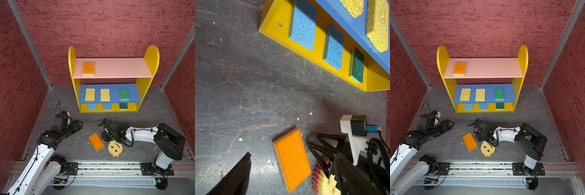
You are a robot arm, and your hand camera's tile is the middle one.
> Camera distance of the dark green sponge at (357, 66)?
Options: 426 millimeters | 925 millimeters
426 millimeters
> Okay, and how long is the orange rectangular sponge at (292, 160)?
Options: 177 millimeters | 122 millimeters
122 millimeters
